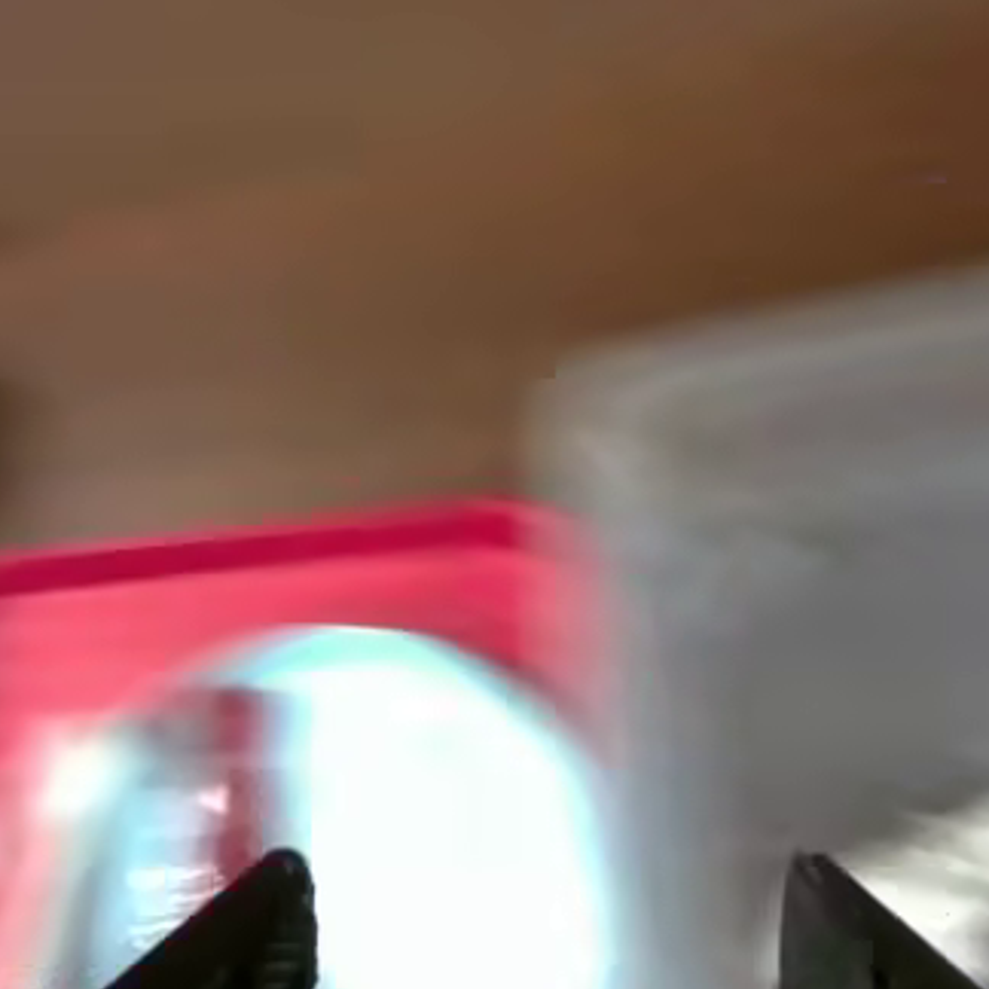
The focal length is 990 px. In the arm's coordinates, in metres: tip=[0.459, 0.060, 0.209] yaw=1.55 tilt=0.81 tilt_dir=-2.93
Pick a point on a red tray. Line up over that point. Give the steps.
Red tray: pixel (38, 642)
Spot straight below the gripper: (721, 900)
Error right in the image ≈ -0.254 m
Error up in the image ≈ 0.090 m
Image right, in the arm's axes = (cos(yaw), sin(yaw)) = (cos(1.55), sin(1.55)) = (0.021, 1.000)
Image up, in the arm's axes = (-sin(yaw), cos(yaw)) = (-1.000, 0.021)
Move = error right · image right + error up · image up = -0.254 · (0.021, 1.000) + 0.090 · (-1.000, 0.021) = (-0.095, -0.252) m
Goal = tip + move = (0.459, 0.060) + (-0.095, -0.252) = (0.364, -0.192) m
Distance to move = √((-0.095)² + (-0.252)²) = 0.269 m
Lined up to begin with (within 0.02 m)? 0.269 ≥ 0.02, so no
